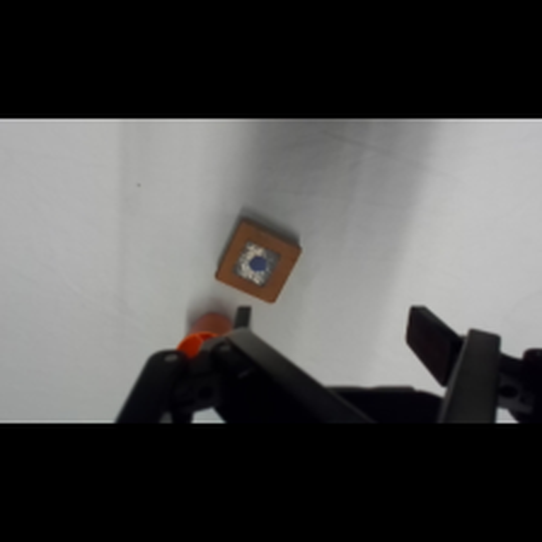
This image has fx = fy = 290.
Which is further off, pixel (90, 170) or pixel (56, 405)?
pixel (56, 405)

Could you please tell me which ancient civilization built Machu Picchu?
The Inca

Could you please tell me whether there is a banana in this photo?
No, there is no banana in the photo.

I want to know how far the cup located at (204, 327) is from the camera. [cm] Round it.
40

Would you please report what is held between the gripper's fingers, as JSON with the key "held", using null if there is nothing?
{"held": null}

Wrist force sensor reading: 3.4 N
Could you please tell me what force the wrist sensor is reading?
The wrist force sensor is reading 3.4 N.

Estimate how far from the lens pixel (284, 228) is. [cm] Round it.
42

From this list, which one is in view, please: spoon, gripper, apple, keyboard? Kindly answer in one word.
Gripper

